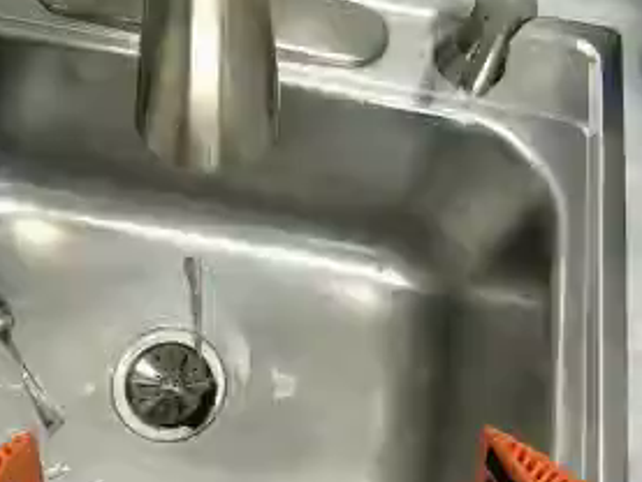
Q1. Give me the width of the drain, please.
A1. 11.0 cm

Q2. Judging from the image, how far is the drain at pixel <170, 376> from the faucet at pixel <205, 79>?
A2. 40.5 cm

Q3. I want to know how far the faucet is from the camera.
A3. 18.0 cm

